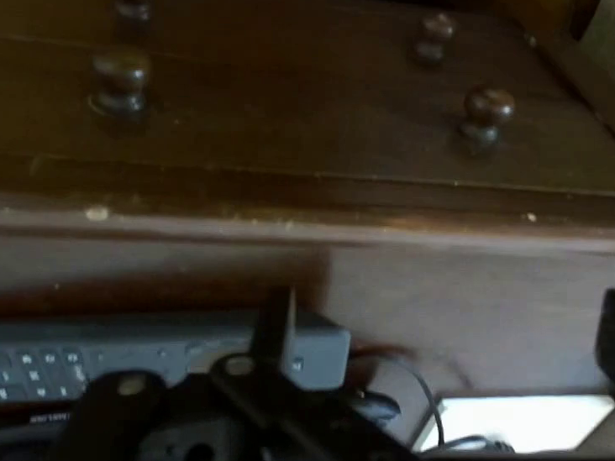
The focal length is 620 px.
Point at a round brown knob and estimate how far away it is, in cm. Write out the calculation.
Position in the image: (121, 65)
Edge pixels: (119, 114), (122, 49)
Size in the image = √((122 − 119)² + (114 − 49)²) = 65 px
Real size ≈ 2.9 cm
Depth = focal length × real size ÷ size in the image = 620 × 2.9 ÷ 65 = 27.7 cm
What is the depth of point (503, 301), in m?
0.317
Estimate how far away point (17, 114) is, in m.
0.265
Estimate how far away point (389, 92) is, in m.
0.348
